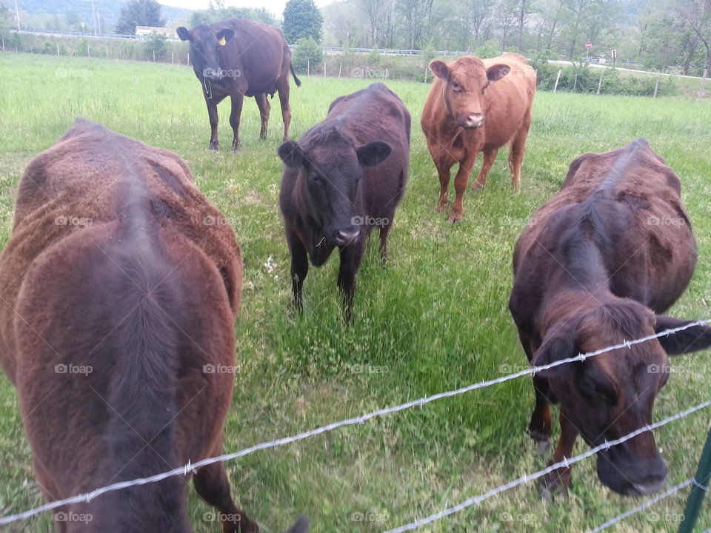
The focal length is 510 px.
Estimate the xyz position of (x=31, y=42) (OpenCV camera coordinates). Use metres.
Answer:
(-28.55, -19.74, 45.22)

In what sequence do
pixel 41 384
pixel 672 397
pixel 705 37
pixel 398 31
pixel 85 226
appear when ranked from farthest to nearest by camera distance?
pixel 398 31, pixel 705 37, pixel 672 397, pixel 85 226, pixel 41 384

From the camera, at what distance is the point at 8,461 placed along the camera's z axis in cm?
289

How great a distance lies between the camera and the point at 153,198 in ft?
8.12

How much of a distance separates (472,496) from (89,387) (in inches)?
83.8

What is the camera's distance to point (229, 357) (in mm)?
2150

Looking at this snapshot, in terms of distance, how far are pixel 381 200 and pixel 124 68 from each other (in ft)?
99.7

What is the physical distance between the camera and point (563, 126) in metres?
15.6

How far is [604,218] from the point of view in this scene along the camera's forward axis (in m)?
3.15

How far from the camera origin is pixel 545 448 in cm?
319

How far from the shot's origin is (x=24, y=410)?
72.8 inches

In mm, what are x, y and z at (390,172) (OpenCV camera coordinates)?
(352, -944, 5133)

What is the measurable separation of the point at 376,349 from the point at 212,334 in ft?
6.96

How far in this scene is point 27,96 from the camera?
14.0 meters

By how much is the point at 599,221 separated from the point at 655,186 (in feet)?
4.01

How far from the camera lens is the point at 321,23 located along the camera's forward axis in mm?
50219

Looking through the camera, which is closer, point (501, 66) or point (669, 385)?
point (669, 385)

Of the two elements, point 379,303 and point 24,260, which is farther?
point 379,303

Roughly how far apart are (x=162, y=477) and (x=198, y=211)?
164 centimetres

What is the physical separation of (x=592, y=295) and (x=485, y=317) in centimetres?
167

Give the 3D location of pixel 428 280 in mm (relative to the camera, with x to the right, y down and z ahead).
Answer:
(697, 131, 4906)

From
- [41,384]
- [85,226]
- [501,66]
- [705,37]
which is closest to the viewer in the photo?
[41,384]
